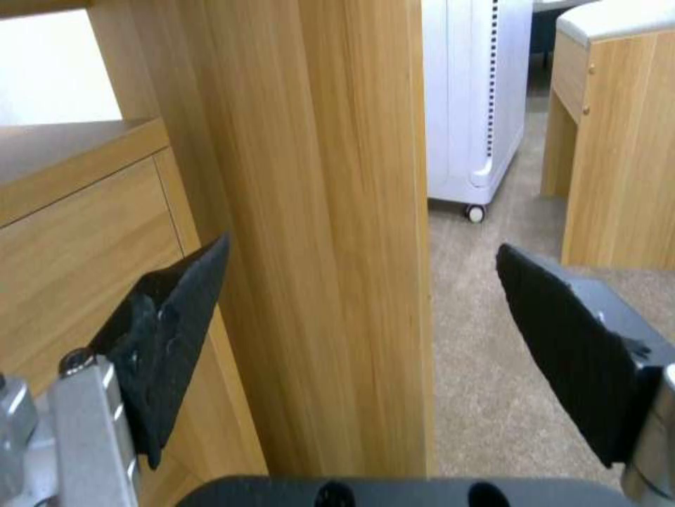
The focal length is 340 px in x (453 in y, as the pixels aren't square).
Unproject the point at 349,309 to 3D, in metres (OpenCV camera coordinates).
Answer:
(0.014, 0.041, 0.349)

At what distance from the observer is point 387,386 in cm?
36.0

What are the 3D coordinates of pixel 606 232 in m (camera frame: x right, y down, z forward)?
(0.640, -0.039, 0.802)

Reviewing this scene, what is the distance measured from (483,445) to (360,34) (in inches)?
20.61

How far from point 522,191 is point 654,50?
55.4 cm

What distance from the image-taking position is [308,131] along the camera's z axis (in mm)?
299

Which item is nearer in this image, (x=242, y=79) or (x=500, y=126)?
(x=242, y=79)

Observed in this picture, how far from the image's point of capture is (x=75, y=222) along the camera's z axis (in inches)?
8.65

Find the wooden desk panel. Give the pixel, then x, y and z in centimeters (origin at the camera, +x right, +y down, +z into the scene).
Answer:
(330,212), at (-0.5, -2.9, 31.7)

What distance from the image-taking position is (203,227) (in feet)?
1.415

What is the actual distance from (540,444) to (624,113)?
1.816ft

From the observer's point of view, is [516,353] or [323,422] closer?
[323,422]

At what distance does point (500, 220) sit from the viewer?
1.075 meters

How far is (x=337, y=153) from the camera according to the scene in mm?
291

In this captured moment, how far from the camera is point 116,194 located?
0.238 meters

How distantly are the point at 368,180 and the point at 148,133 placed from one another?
17.0cm

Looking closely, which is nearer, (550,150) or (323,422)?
(323,422)

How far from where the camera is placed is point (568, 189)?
1092 mm
